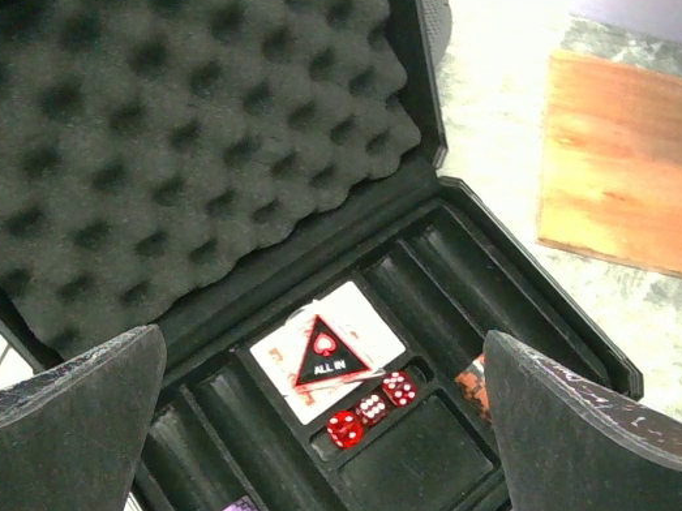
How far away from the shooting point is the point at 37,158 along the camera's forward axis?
0.978 feet

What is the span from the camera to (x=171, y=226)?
1.162ft

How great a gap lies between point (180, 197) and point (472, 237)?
22.2 centimetres

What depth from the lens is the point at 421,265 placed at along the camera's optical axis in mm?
434

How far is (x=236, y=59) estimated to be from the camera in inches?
13.30

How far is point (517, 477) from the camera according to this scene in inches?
4.70

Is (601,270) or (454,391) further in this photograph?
(601,270)

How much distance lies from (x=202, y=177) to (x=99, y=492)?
0.864 feet

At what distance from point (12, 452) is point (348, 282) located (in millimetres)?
346

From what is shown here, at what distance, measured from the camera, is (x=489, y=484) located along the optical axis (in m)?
0.371

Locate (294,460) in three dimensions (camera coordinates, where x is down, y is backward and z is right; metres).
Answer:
(0.140, -0.377, -0.032)

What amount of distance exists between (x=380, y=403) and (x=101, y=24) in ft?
0.930

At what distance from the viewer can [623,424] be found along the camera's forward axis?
0.273ft

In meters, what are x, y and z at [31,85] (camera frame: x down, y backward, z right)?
(-0.085, -0.284, -0.155)

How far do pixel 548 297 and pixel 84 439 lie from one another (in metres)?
0.371

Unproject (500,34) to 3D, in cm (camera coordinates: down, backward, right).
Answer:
(-22.8, -58.6, 16.5)

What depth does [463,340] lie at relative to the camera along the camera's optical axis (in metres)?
0.415

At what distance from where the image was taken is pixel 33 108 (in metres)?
0.289

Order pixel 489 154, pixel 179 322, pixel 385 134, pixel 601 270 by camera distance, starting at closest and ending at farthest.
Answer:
pixel 179 322 < pixel 385 134 < pixel 601 270 < pixel 489 154

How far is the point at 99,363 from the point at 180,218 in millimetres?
253

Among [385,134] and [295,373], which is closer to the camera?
[295,373]

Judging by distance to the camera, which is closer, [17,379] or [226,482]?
[226,482]

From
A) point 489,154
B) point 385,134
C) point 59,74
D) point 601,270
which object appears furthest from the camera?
point 489,154
